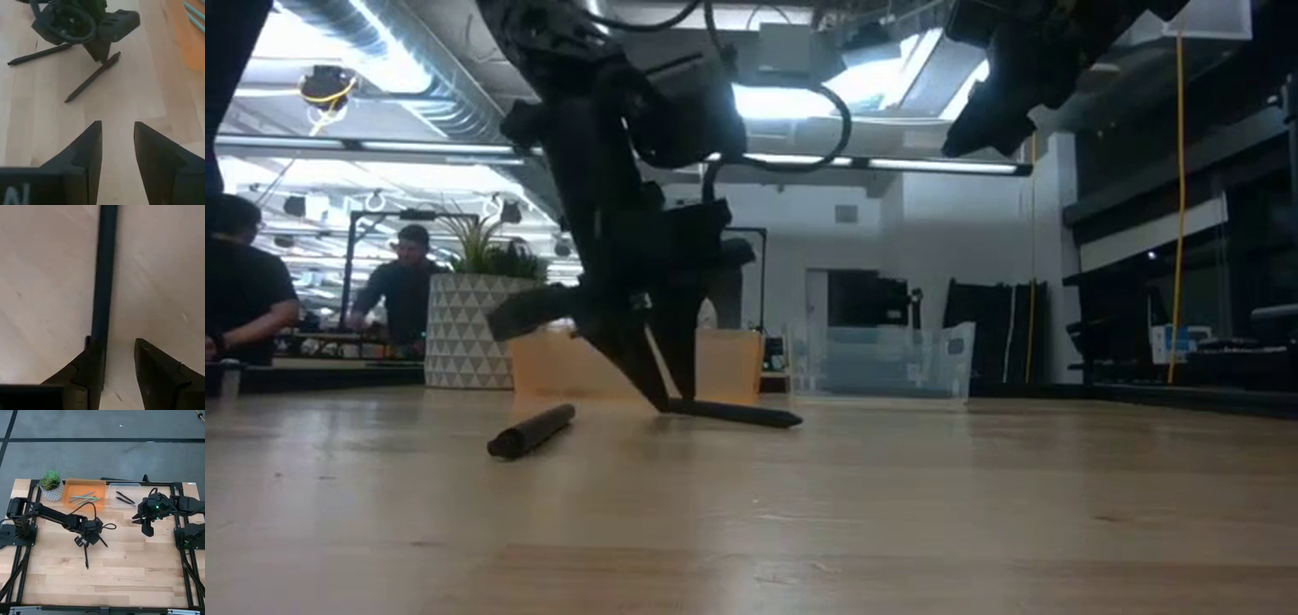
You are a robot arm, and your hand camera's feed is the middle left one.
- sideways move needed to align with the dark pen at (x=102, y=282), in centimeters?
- left 1.0 centimeters
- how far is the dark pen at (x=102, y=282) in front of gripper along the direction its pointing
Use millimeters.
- ~6 millimeters
